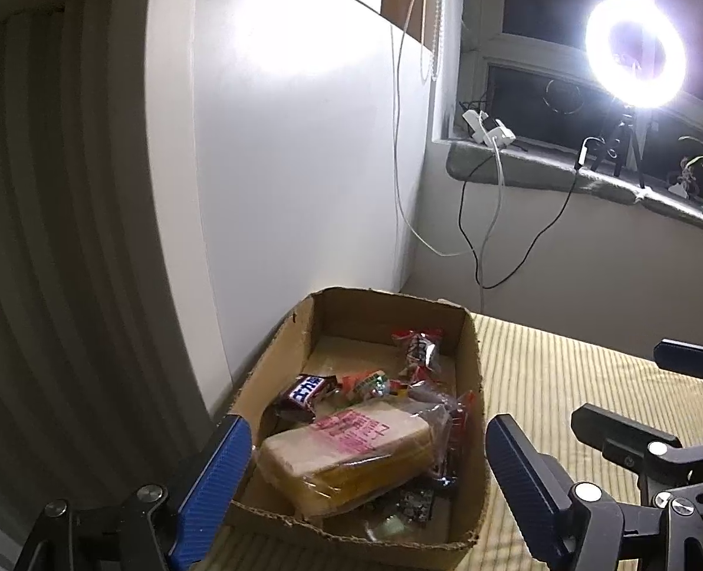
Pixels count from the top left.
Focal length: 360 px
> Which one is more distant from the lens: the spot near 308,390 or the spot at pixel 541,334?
the spot at pixel 541,334
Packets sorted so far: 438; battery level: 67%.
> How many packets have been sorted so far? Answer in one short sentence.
438 packets have been sorted so far.
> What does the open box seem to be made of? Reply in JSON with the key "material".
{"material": "cardboard"}
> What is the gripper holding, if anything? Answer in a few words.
Nothing, it's empty.
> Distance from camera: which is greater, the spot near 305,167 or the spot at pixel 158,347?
the spot near 305,167
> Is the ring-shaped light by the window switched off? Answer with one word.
No
